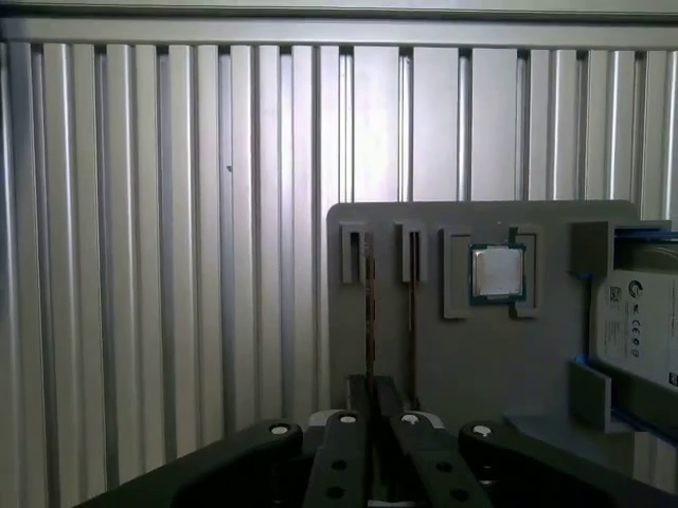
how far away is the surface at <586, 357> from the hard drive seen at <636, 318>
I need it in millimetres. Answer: Approximately 55 millimetres.
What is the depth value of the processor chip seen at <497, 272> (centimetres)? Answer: Approximately 26.1 centimetres.
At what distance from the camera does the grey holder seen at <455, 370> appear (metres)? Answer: Approximately 0.276 metres.
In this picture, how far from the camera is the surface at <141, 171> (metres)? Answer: Approximately 0.271 metres.
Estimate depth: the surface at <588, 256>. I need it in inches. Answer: Approximately 10.1 inches.
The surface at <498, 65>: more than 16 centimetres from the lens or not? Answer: Yes.
